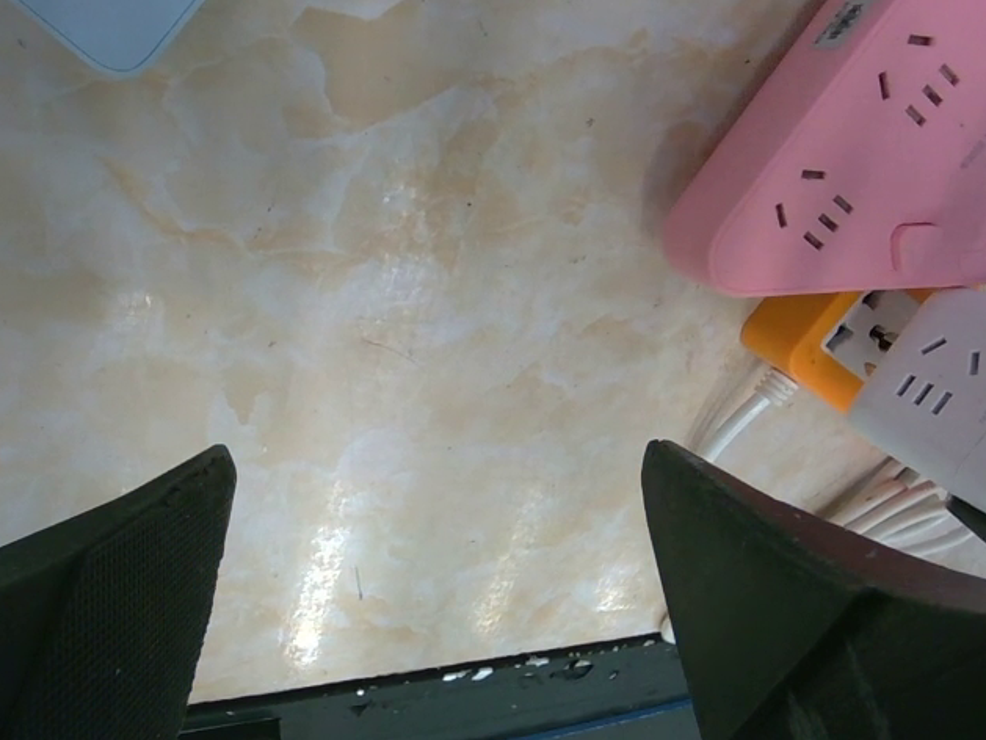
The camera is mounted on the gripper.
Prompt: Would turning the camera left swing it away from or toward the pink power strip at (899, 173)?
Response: away from

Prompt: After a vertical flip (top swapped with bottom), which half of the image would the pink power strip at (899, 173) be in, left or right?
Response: right

